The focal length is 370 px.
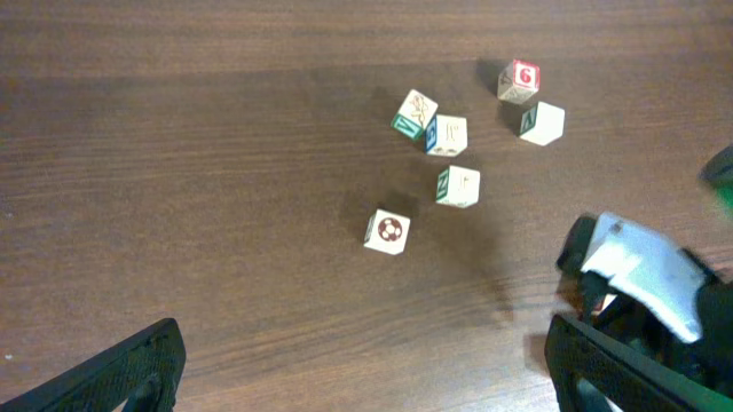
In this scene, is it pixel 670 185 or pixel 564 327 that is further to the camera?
pixel 670 185

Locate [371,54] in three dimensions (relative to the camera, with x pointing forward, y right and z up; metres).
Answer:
(0.389, 0.005, 0.160)

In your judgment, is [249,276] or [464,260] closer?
[249,276]

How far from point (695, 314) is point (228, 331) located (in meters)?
0.321

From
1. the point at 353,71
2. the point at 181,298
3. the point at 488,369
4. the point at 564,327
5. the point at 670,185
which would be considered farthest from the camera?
the point at 670,185

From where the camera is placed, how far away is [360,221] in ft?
1.138

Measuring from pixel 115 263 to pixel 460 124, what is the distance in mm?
324

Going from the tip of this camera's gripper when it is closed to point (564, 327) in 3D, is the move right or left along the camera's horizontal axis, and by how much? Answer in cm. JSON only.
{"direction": "right", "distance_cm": 4.8}

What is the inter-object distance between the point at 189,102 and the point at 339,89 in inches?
5.57

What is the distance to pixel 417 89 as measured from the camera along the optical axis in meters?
0.390

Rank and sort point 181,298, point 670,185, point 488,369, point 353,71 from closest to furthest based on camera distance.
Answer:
point 181,298 < point 488,369 < point 353,71 < point 670,185

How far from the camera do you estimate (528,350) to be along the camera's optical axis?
35.0 centimetres

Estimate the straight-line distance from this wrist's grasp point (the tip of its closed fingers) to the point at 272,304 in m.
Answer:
0.240

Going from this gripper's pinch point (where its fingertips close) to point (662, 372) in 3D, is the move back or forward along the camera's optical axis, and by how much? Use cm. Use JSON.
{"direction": "back", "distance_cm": 2.7}

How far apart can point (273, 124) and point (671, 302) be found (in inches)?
12.93

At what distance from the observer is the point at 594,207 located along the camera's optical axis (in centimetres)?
40.0

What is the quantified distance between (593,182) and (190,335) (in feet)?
1.403

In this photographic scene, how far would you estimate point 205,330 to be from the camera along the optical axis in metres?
0.302

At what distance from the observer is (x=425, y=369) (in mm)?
328

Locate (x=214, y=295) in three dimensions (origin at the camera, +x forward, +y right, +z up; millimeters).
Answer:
(309, -127, -74)

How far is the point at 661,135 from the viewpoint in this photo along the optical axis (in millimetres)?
441

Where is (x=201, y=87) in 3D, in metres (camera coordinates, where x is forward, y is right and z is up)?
(0.346, -0.156, 0.112)

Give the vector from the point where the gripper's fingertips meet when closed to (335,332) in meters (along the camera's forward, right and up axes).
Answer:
(0.225, -0.027, -0.075)

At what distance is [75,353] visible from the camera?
28.1 cm

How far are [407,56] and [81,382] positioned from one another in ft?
1.298

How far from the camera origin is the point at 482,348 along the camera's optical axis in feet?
1.122

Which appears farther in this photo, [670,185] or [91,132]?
[670,185]
